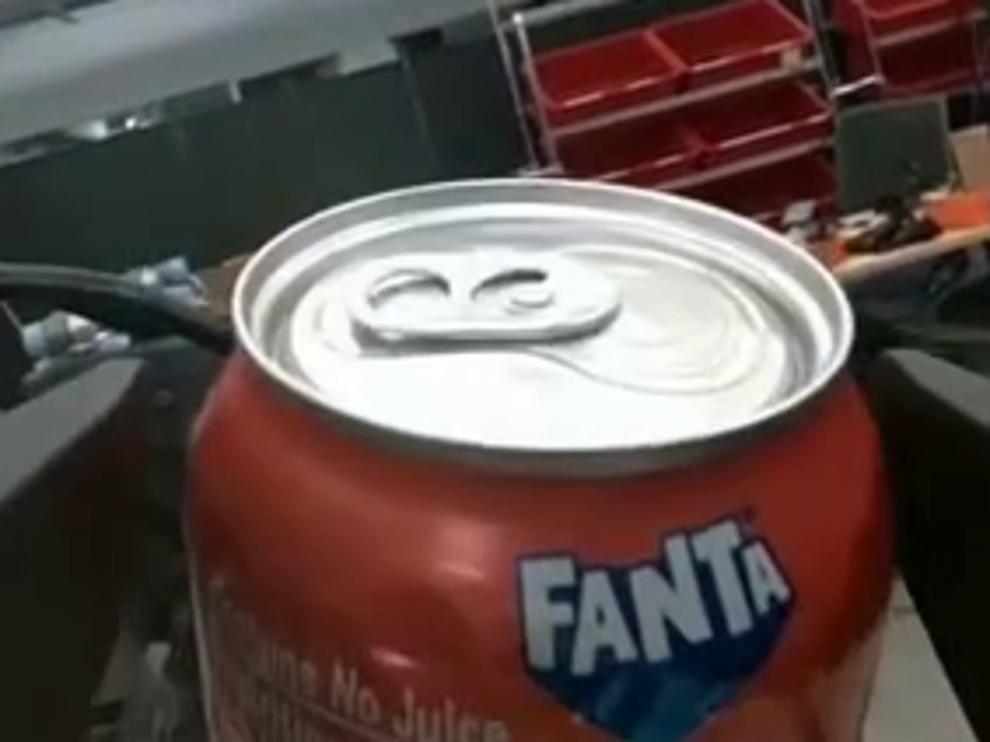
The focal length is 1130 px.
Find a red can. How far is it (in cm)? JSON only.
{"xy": [536, 512], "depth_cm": 8.3}
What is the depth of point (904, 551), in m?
0.095
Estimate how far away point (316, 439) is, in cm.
9.1
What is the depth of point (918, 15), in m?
4.376
